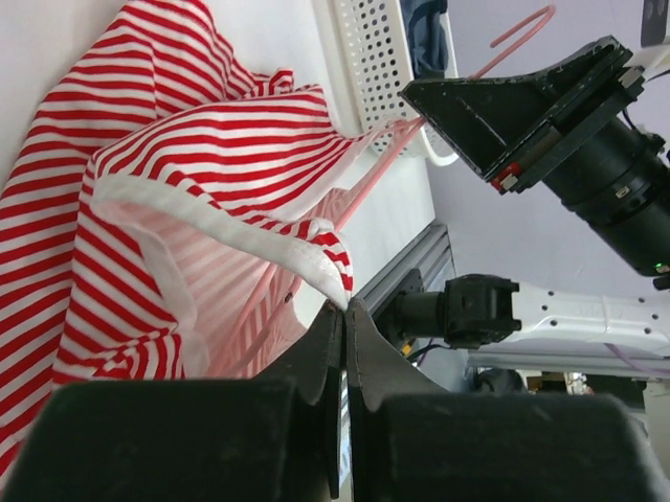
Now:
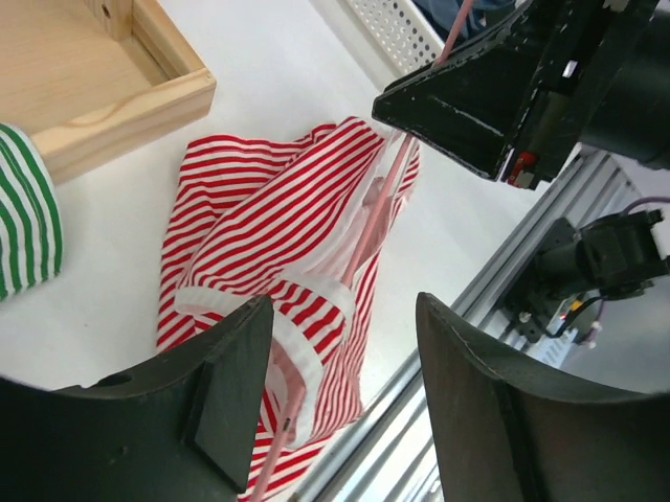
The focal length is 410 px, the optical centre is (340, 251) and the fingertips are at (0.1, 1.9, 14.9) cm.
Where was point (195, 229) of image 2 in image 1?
[121, 100]
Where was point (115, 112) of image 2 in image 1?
out of view
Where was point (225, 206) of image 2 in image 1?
[169, 93]
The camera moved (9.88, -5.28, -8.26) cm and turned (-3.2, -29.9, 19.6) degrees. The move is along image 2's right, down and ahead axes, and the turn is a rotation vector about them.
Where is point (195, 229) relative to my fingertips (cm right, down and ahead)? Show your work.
Match in image 1: (121, 100)
Lens distortion: small
Corrected for the turn = (121, 100) rotated by (3.2, 29.9, -19.6) degrees = (312, 136)
Parallax in x = 312 − 195 = 117 px
Pixels from centre = 312 − 340 = -28 px
Depth = (focal length × move right − pixels from centre × move ahead) ÷ parallax = (410 × 9.88 − (-28) × (-8.26)) ÷ 117 = (4050.8 − 231.28) ÷ 117 = 3819.52 ÷ 117 = 32.6 cm
Right of the camera = (x − centre x) × depth ÷ focal length = (195 − 340) × 32.6 ÷ 410 = -11.5 cm
Down from the camera = (y − centre y) × depth ÷ focal length = (229 − 251) × 32.6 ÷ 410 = -1.7 cm
From the fingertips = (right, down, depth) − fingertips = (-11.5, -1.7, 32.6) − (0.1, 1.9, 14.9) = (-11.6, -3.6, 17.7) cm
If I closed now, would that point be between the fingertips? no
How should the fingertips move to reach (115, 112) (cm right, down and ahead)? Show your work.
Match in image 1: out of view, so can't triangulate
Depth by eye ≈ 30.6 cm
Right of the camera ≈ -17.0 cm
Down from the camera ≈ -10.5 cm
From the fingertips = (right, down, depth) − fingertips = (-17.0, -10.5, 30.6) − (0.1, 1.9, 14.9) = (-17.1, -12.4, 15.7) cm
If I closed now, would that point be between the fingertips? no
